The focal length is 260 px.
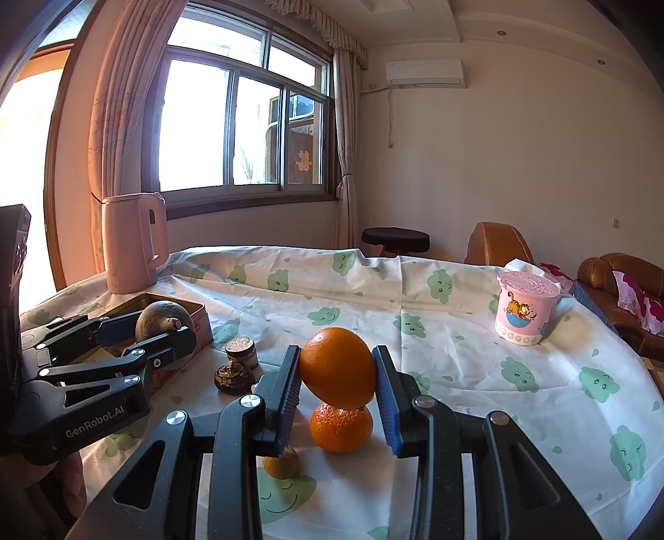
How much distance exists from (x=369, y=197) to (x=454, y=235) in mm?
943

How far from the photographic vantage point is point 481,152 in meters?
1.82

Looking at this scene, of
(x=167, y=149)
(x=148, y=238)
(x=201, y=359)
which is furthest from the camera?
(x=167, y=149)

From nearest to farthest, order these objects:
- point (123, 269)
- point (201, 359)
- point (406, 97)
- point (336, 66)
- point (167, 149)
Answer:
point (201, 359) → point (123, 269) → point (167, 149) → point (336, 66) → point (406, 97)

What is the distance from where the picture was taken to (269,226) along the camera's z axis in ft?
5.73

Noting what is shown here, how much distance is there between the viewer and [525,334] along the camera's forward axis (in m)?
0.28

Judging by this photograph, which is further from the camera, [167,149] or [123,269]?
[167,149]

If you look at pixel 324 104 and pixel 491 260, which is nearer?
pixel 491 260

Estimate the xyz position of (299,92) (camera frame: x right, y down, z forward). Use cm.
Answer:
(-29.6, -164.4, 169.2)

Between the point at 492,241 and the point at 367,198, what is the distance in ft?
5.34

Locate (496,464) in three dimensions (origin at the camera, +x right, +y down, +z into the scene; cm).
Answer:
(4.2, 4.6, 4.4)

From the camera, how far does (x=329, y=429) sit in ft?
0.51

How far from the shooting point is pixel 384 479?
0.14 meters

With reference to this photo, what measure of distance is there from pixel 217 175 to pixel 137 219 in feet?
3.86

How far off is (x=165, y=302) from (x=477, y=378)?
0.30 m

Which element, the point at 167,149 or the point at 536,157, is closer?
the point at 167,149

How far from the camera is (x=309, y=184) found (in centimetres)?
213.6

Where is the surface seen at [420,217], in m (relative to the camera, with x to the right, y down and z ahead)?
(0.838, -0.671, 2.330)

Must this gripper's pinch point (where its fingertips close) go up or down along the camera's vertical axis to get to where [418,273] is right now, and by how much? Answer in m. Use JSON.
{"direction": "up", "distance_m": 0.058}

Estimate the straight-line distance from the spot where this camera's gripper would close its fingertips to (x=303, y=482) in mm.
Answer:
102

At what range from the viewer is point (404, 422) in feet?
0.22

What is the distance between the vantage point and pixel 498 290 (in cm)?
38.5

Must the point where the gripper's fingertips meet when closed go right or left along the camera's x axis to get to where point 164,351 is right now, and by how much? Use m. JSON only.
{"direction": "left", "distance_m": 0.099}

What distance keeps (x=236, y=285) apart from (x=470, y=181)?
230.6cm

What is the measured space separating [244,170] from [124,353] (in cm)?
177.3

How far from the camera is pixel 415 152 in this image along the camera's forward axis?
215.2cm

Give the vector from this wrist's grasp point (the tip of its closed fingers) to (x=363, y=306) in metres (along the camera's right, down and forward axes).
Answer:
(0.045, -0.004, 0.277)
